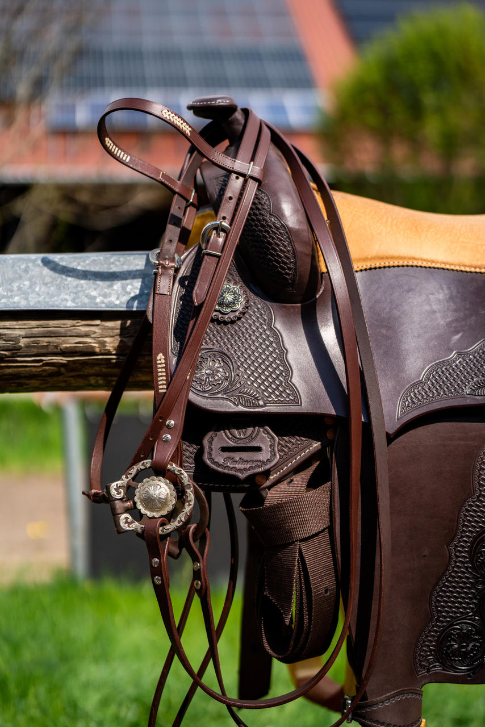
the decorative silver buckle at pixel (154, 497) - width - 0.083 metres
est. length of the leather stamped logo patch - 0.074 metres
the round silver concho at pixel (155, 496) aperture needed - 0.039 metres
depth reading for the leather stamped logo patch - 0.930 metres
